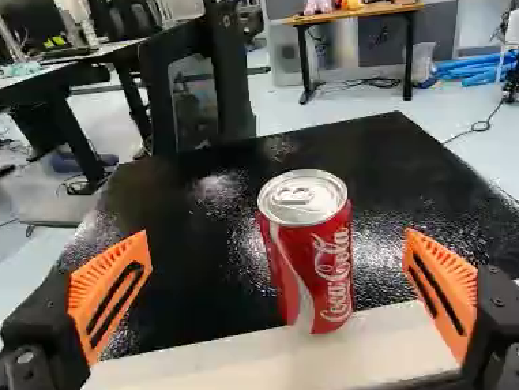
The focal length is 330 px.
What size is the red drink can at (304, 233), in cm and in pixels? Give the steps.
Real size ~ 11.2 cm
Endpoints: (303, 169), (307, 330)
Size in the image = sqrt((307 - 303)**2 + (330 - 169)**2) = 161 px
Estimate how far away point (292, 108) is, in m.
2.90
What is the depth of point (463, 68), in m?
2.69
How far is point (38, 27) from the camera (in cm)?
189.6
